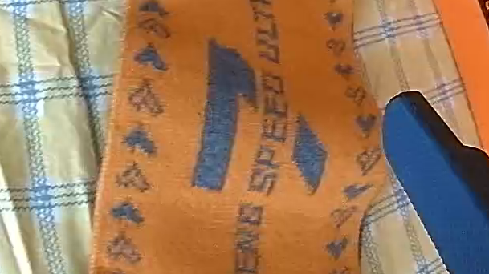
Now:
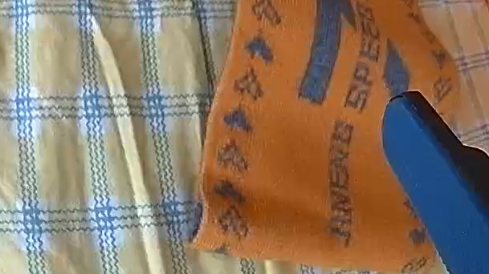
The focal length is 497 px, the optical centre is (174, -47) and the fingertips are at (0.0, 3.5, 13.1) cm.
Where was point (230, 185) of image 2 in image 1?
out of view
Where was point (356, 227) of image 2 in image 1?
out of view
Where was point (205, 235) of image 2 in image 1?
out of view
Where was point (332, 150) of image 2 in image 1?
[237, 234]
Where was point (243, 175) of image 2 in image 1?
[136, 268]
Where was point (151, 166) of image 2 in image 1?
[40, 259]
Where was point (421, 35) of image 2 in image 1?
[346, 96]
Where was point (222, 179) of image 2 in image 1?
[113, 272]
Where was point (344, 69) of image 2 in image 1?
[243, 154]
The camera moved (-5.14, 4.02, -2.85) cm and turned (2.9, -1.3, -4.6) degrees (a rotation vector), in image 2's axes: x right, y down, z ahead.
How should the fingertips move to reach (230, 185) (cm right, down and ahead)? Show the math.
Match in image 1: out of view, so can't triangulate
Estimated depth ≈ 19.0 cm
Right of the camera ≈ 2.3 cm
Down from the camera ≈ 9.7 cm
Offset = (right, down, depth) − fingertips = (2.3, 9.7, 19.0) − (0.0, 3.5, 13.1) = (2.3, 6.2, 5.9) cm
Would the fingertips close on that exact spot? no
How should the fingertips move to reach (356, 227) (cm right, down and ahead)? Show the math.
Match in image 1: out of view, so can't triangulate
Estimated depth ≈ 18.5 cm
Right of the camera ≈ 8.1 cm
Down from the camera ≈ 12.2 cm
Offset = (right, down, depth) − fingertips = (8.1, 12.2, 18.5) − (0.0, 3.5, 13.1) = (8.1, 8.7, 5.4) cm
Would the fingertips close on that exact spot? no
